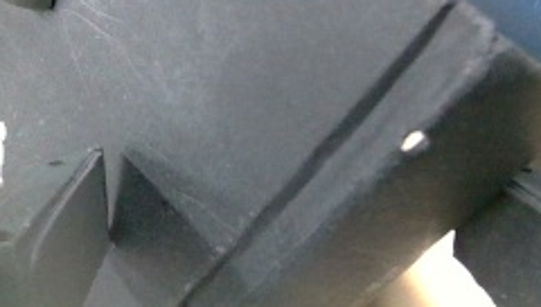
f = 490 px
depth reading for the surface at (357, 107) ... 6.9 centimeters
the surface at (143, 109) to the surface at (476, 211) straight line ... 6.4 centimeters
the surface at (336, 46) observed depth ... 7.1 centimeters
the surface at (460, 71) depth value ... 6.7 centimeters
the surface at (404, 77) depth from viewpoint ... 6.8 centimeters
